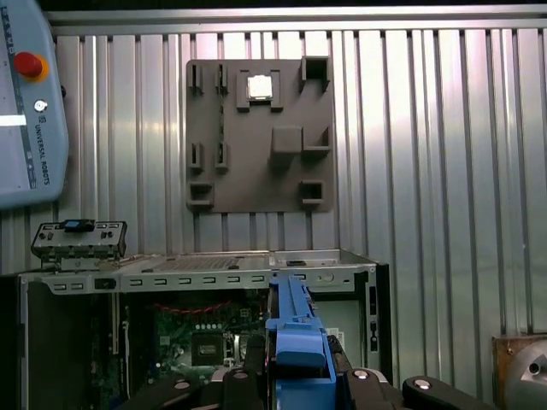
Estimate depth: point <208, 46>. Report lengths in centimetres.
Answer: 48 cm.
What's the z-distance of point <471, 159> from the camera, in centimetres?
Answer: 49 cm.
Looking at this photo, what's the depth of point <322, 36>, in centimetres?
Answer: 49 cm.
